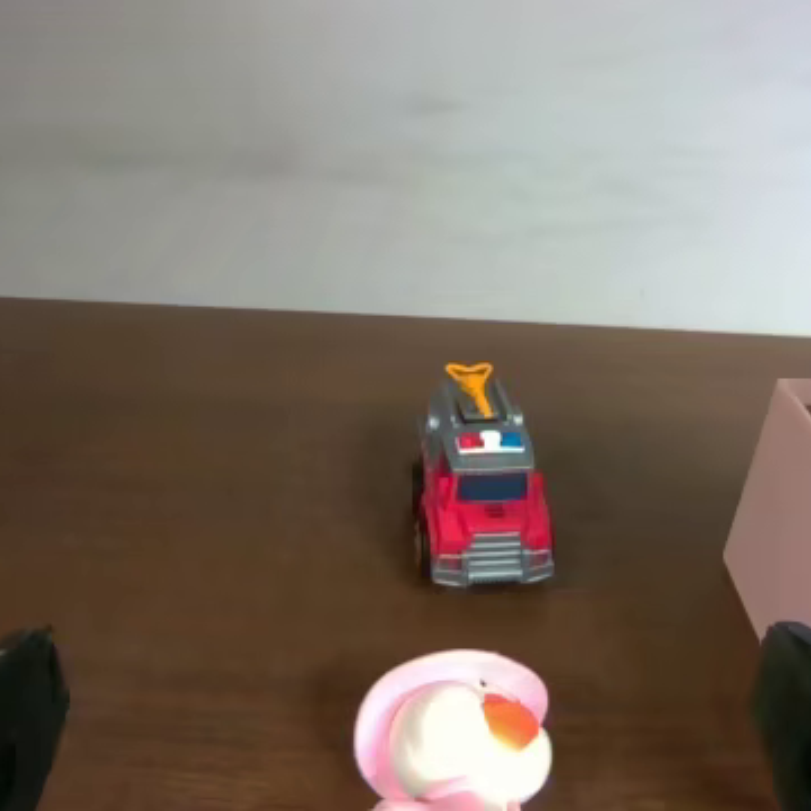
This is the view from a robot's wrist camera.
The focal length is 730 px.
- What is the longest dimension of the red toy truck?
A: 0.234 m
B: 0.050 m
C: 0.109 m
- C: 0.109 m
